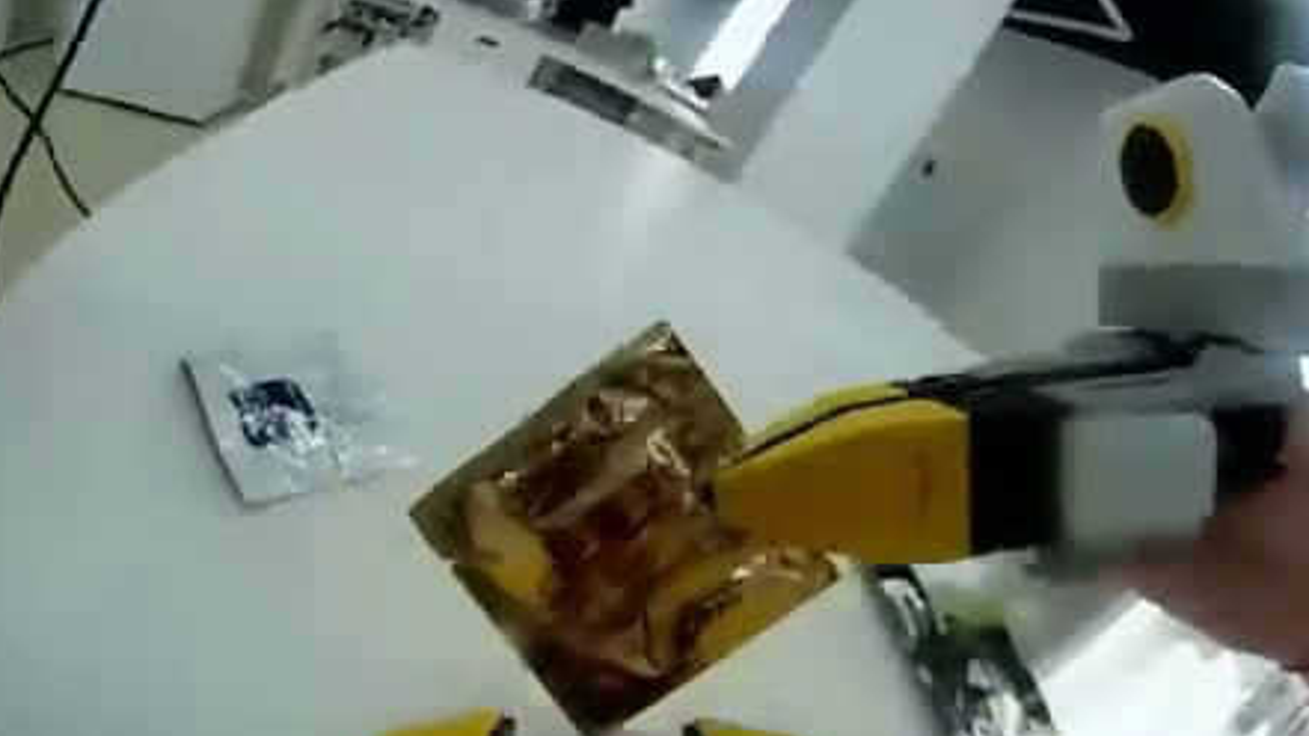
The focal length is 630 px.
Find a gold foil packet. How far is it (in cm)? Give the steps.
Pixel: (580, 529)
Endpoints: (536, 414), (709, 662)
Apparent size = √((709 - 536)² + (662 - 414)²) = 302 px
Physical size ≈ 6.1 cm
Depth = focal length × physical size / apparent size = 630 × 6.1 / 302 = 12.7 cm
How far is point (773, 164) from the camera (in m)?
2.493
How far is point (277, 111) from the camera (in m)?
0.352
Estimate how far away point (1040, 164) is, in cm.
232.2
